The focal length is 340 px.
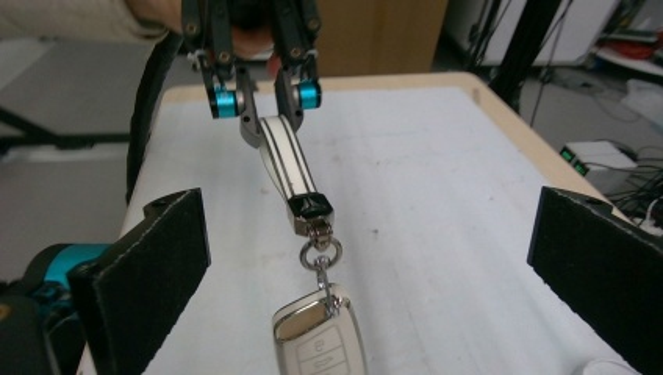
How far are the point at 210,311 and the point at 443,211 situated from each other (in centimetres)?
26.2

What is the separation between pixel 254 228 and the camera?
0.355 meters

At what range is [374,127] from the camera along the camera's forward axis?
0.505 meters

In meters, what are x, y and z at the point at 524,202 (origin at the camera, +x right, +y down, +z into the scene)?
(0.231, 0.018, 0.404)

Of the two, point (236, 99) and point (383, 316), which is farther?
point (383, 316)

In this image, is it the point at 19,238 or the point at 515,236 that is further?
the point at 19,238

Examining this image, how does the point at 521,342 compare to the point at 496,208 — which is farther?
the point at 496,208

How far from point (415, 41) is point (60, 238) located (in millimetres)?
1872

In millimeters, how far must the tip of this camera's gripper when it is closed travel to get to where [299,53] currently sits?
114

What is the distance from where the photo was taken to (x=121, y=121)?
1615mm

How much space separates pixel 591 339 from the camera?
28.5 centimetres

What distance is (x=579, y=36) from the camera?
207.6cm

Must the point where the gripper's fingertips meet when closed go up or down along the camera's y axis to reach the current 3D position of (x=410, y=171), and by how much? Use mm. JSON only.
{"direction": "up", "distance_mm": 27}

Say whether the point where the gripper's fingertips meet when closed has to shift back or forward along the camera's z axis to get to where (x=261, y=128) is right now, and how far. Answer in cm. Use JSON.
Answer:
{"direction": "forward", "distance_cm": 5.9}

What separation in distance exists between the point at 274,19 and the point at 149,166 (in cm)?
30.2

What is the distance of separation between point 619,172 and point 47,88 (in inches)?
107.15

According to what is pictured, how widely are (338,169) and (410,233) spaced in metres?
0.125

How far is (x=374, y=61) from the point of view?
1.976 m

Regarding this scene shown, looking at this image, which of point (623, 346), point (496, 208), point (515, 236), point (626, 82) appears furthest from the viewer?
point (626, 82)

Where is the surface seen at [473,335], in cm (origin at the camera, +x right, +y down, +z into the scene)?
(11.9, 12.4, 28.4)

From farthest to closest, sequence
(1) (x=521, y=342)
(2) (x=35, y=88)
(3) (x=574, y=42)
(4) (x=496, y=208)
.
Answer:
(3) (x=574, y=42) → (2) (x=35, y=88) → (4) (x=496, y=208) → (1) (x=521, y=342)

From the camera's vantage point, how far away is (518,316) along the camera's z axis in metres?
0.298

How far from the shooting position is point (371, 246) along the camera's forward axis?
0.346 meters

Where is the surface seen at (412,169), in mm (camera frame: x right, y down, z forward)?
(104, -22, 437)

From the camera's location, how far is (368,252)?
1.118ft

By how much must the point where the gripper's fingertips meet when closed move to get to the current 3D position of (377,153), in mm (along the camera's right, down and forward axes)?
(53, -51, 345)

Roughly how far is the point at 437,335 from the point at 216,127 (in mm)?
386
